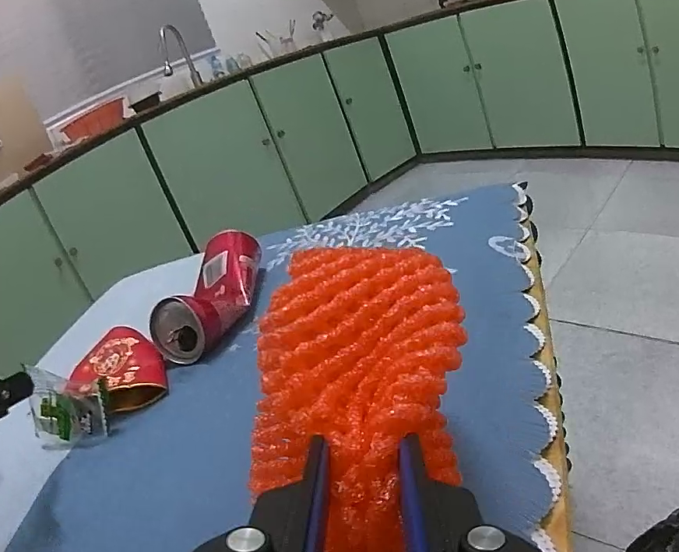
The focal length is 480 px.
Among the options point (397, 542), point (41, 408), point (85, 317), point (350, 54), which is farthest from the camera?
point (350, 54)

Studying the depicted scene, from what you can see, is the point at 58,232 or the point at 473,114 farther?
the point at 473,114

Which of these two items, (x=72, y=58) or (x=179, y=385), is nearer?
(x=179, y=385)

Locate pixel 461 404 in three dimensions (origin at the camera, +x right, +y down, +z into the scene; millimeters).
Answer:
(60, 63, 226)

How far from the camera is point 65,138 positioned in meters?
1.52

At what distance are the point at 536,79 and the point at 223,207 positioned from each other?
1.43 metres

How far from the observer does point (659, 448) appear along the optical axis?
0.63 metres

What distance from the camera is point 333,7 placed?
2706mm

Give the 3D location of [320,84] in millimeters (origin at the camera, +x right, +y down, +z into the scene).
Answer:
(-92, -867, 2039)

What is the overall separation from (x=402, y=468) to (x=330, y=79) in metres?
2.21

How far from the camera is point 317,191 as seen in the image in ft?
6.83

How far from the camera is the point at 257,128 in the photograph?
1.84 meters

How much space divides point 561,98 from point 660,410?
1555 millimetres

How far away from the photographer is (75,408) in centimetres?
30.6

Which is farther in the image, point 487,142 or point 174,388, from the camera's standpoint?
point 487,142

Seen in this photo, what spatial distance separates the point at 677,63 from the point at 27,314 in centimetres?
248.4

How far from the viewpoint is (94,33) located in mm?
1808

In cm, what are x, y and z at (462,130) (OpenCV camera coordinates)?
(60.8, -74.2, 227.4)

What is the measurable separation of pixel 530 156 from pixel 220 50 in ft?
5.38

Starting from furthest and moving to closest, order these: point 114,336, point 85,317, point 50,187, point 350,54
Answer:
point 350,54, point 50,187, point 85,317, point 114,336

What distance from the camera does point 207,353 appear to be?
0.36 metres

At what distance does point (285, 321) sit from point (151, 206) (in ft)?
5.28

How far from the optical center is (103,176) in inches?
57.93
